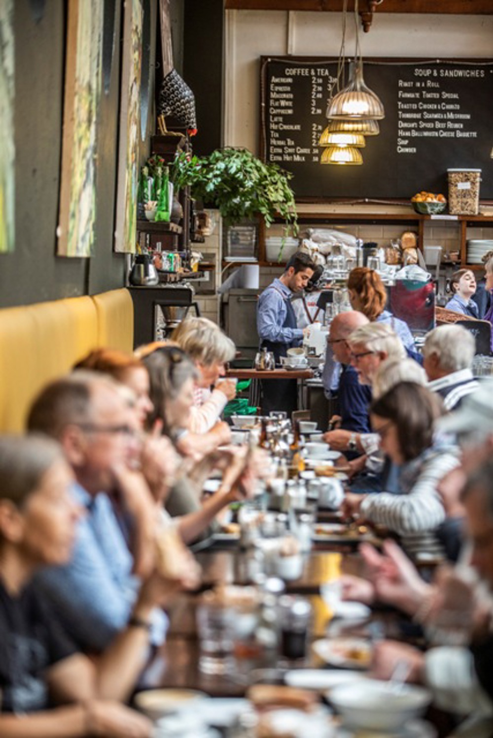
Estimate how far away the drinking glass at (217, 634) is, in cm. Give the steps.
Endpoints: (215, 604), (215, 676)
Physical size ≈ 15.1 cm
Apparent size = 676 - 604 = 72 px
Focal length ≈ 1240 px
Distance = focal length * physical size / apparent size = 1240 * 15.1 / 72 = 260.1 cm
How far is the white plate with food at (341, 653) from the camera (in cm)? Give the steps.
Endpoints: (312, 650), (371, 653)
Physical size ≈ 12.5 cm
Apparent size = sqrt((371 - 312)^2 + (653 - 650)^2) = 59 px
Distance = focal length * physical size / apparent size = 1240 * 12.5 / 59 = 262.7 cm
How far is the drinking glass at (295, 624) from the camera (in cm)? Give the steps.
Endpoints: (294, 597), (294, 660)
Physical size ≈ 13.3 cm
Apparent size = 660 - 597 = 63 px
Distance = focal length * physical size / apparent size = 1240 * 13.3 / 63 = 261.8 cm
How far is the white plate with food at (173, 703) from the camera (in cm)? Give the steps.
Endpoints: (140, 711), (198, 690)
Physical size ≈ 11.4 cm
Apparent size = sqrt((198 - 140)^2 + (711 - 690)^2) = 62 px
Distance = focal length * physical size / apparent size = 1240 * 11.4 / 62 = 228.0 cm
